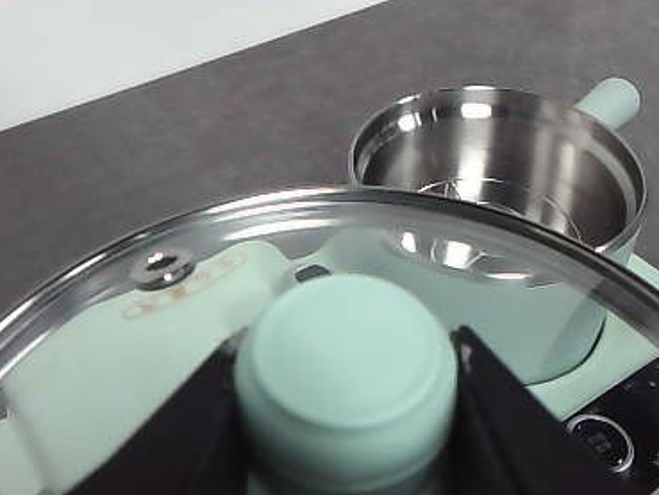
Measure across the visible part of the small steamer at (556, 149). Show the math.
Real span ≈ 14.0 cm
Endpoints: (395, 103), (643, 175)
Apparent span = √((643 − 395)² + (175 − 103)²) = 258 px
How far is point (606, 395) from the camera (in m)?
0.41
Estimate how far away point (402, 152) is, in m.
0.47
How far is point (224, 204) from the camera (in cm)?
18.6
